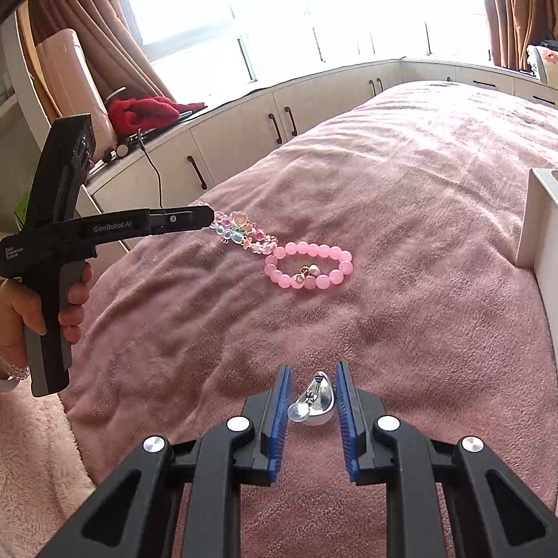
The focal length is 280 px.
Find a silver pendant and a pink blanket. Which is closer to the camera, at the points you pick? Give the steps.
Silver pendant: pixel (313, 408), depth ≈ 11.4 cm
Pink blanket: pixel (416, 181), depth ≈ 28.0 cm
Compare the depths: 11.4 < 28.0
Closer to the camera: silver pendant
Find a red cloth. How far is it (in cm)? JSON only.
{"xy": [133, 115], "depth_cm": 63.4}
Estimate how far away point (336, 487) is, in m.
0.13
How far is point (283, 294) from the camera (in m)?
0.24
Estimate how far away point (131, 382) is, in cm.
21.4
